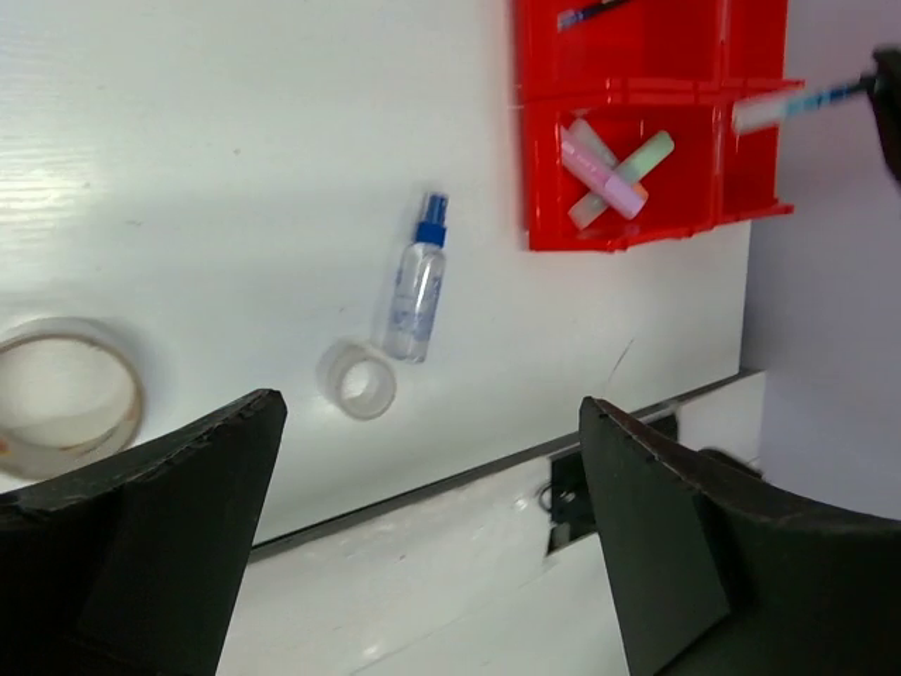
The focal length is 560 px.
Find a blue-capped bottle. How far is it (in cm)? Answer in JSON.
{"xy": [417, 289], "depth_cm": 43.5}
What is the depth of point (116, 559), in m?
0.078
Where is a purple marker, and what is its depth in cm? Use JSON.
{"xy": [583, 162], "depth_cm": 47.8}
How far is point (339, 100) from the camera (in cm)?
38.4
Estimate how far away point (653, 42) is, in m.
0.512
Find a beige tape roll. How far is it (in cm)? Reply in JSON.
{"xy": [71, 383], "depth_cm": 33.1}
